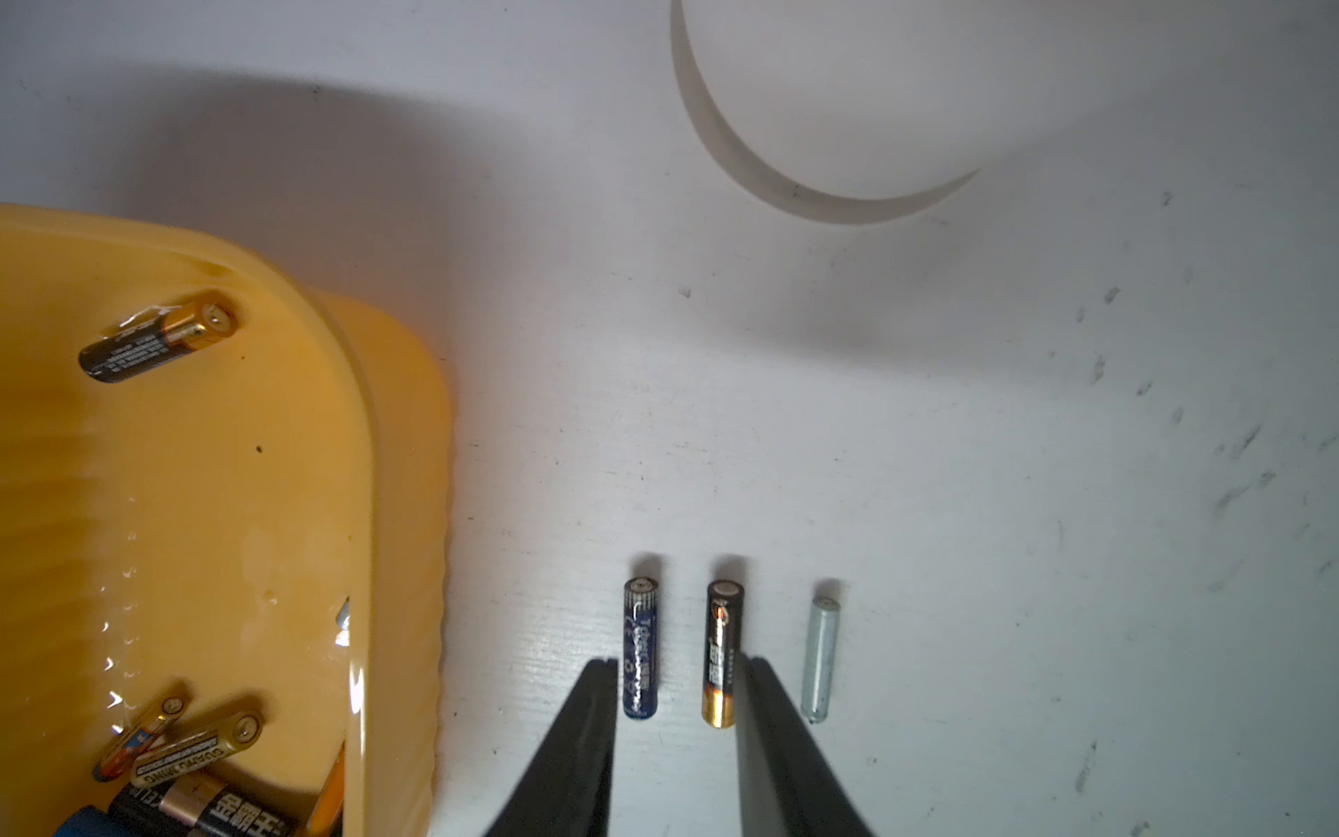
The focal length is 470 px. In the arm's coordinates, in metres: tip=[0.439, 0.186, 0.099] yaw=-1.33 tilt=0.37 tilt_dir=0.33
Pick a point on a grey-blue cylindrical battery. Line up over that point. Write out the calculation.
Grey-blue cylindrical battery: pixel (639, 591)
Where the gripper would land: (678, 534)
Gap right in the image ≈ -0.014 m
Gap up in the image ≈ -0.017 m
Image right, in the arm's axes = (cos(yaw), sin(yaw)) = (cos(-1.33), sin(-1.33)) = (0.238, -0.971)
Image up, in the arm's axes = (-sin(yaw), cos(yaw)) = (0.971, 0.238)
Move = gap right × image right + gap up × image up = -0.014 × (0.238, -0.971) + (-0.017) × (0.971, 0.238) = (-0.020, 0.010) m
Goal = tip + move = (0.439, 0.186) + (-0.020, 0.010) = (0.419, 0.196) m
Length of the move = √((-0.020)² + 0.010²) = 0.022 m
Lined up before the move (within 0.02 m)? 0.022 ≥ 0.02, so no
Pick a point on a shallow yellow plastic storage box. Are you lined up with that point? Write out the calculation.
Shallow yellow plastic storage box: pixel (220, 492)
Where the gripper would land: (678, 534)
Gap right in the image ≈ -0.180 m
Gap up in the image ≈ 0.013 m
Image right, in the arm's axes = (cos(yaw), sin(yaw)) = (cos(-1.33), sin(-1.33)) = (0.238, -0.971)
Image up, in the arm's axes = (-sin(yaw), cos(yaw)) = (0.971, 0.238)
Move = gap right × image right + gap up × image up = -0.180 × (0.238, -0.971) + 0.013 × (0.971, 0.238) = (-0.030, 0.178) m
Goal = tip + move = (0.439, 0.186) + (-0.030, 0.178) = (0.409, 0.364) m
Length of the move = √((-0.030)² + 0.178²) = 0.181 m
Lined up (within 0.02 m)? 0.181 ≥ 0.02, so no
